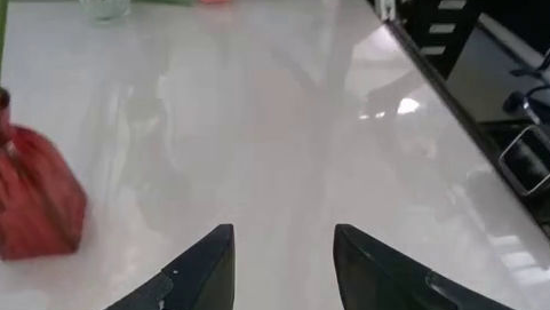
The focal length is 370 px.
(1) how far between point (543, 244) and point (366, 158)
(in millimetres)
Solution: The actual distance between point (543, 244) and point (366, 158) is close to 149 millimetres.
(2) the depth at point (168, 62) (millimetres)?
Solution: In camera coordinates, point (168, 62) has a depth of 422 millimetres.
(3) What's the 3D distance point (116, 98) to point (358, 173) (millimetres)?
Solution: Taking depth into account, point (116, 98) and point (358, 173) are 248 millimetres apart.
